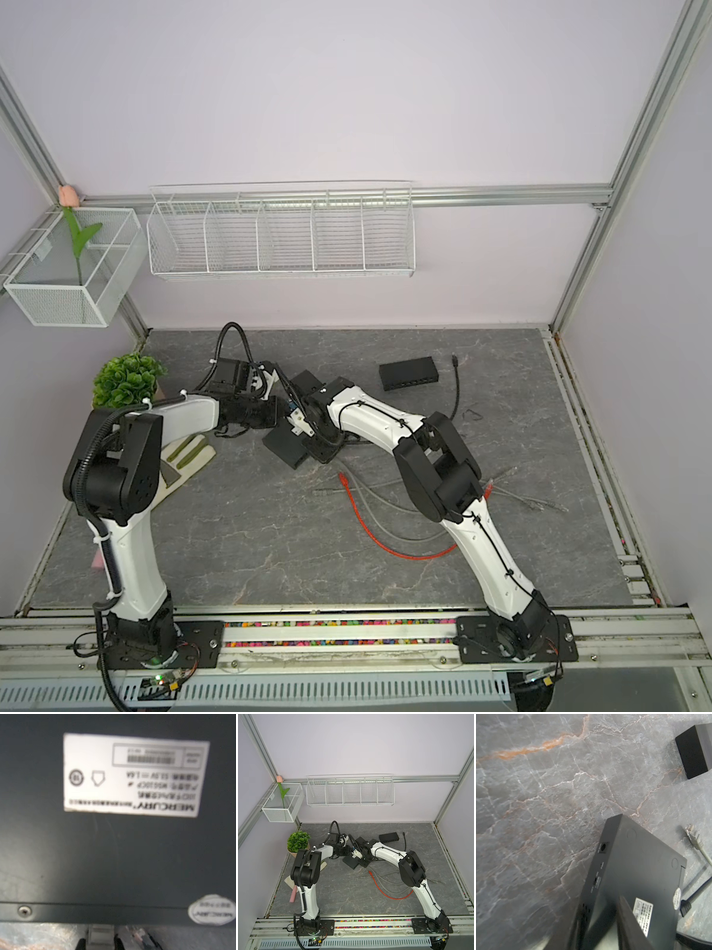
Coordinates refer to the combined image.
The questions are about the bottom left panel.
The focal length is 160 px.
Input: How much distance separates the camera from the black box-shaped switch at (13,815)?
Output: 5.8 centimetres
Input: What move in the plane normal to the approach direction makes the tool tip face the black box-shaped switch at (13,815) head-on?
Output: 2.9 centimetres to the left; 7.3 centimetres up
